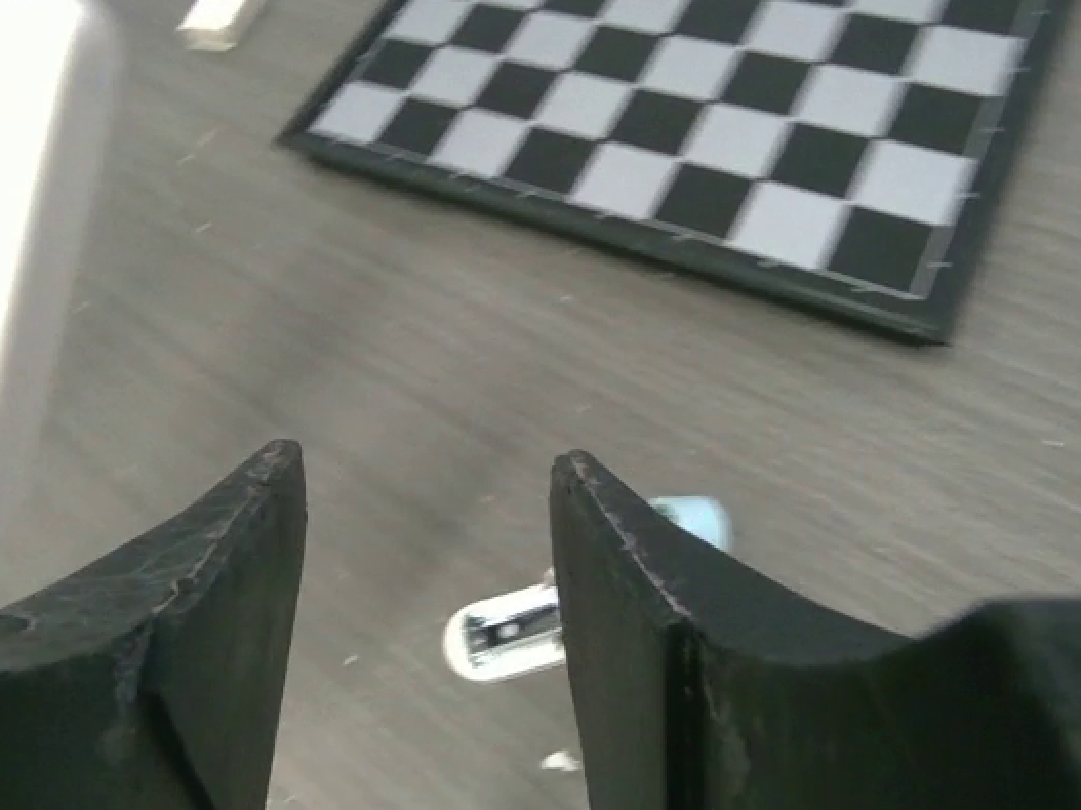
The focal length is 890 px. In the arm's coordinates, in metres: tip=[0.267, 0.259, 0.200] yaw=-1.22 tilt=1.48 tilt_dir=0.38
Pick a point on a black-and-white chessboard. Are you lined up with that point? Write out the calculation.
Black-and-white chessboard: at (698, 62)
Where the gripper would land if lowered straight down: (559, 718)
Gap right in the image: about 0.088 m
Gap up in the image: about 0.273 m
Image right, in the arm's axes = (cos(yaw), sin(yaw)) = (cos(-1.22), sin(-1.22)) = (0.344, -0.939)
Image up, in the arm's axes = (-sin(yaw), cos(yaw)) = (0.939, 0.344)
Move = gap right * image right + gap up * image up = 0.088 * (0.344, -0.939) + 0.273 * (0.939, 0.344) = (0.287, 0.011) m
New position = tip + move = (0.267, 0.259) + (0.287, 0.011) = (0.554, 0.270) m
Distance to move = sqrt(0.287^2 + 0.011^2) = 0.287 m
Lined up (within 0.02 m)? 0.287 >= 0.02, so no
